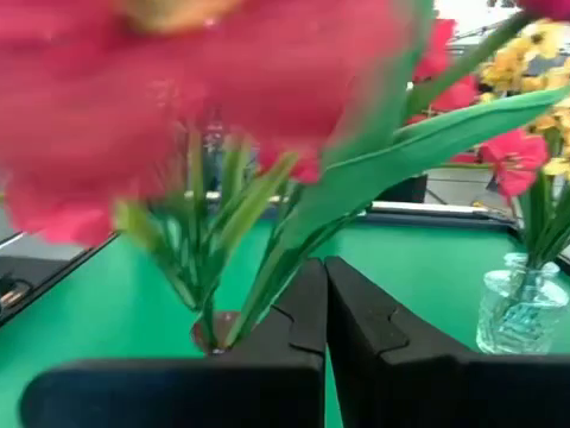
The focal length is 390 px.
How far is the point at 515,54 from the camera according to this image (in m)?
0.309

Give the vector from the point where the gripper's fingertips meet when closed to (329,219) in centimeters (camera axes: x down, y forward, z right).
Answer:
(-1.7, 2.6, 0.7)

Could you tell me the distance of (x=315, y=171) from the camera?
12.2cm

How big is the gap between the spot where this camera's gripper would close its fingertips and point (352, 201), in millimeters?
30

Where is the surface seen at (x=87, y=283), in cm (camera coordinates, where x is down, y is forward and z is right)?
(9.0, 49.3, -25.6)

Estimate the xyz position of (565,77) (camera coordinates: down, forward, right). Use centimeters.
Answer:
(-9.6, 27.3, 19.8)

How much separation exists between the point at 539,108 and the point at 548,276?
13.12 inches

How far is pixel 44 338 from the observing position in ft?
1.265

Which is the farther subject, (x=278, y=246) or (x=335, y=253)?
(x=335, y=253)

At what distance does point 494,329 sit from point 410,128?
354mm

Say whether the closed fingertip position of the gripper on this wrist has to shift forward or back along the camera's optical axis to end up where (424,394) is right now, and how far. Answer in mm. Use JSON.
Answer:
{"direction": "back", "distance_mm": 61}

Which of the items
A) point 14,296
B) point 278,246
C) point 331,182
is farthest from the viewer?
point 14,296

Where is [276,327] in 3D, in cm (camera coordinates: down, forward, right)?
(1.9, 6.6, -0.2)

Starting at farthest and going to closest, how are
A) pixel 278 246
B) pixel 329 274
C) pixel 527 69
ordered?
1. pixel 527 69
2. pixel 278 246
3. pixel 329 274

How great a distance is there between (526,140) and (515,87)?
182mm

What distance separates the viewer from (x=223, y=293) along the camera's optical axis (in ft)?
1.620

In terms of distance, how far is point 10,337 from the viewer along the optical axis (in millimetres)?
386

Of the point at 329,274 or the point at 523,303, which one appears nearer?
the point at 329,274

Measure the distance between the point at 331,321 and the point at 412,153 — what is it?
0.162 ft

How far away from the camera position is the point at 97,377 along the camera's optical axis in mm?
34

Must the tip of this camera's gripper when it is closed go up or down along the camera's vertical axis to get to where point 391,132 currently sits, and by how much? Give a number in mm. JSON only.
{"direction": "up", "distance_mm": 40}

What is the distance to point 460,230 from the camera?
2.577 ft

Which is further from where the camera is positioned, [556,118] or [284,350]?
[556,118]

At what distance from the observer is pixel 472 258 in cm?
64.8

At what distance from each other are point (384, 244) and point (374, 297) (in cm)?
63.2

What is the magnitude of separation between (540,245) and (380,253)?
31.2 centimetres

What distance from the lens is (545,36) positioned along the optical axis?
0.936ft
